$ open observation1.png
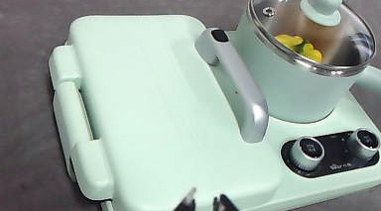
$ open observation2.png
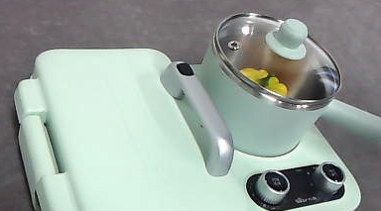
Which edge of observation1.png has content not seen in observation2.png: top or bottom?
bottom

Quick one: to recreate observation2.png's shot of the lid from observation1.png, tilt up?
yes

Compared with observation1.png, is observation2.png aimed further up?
yes

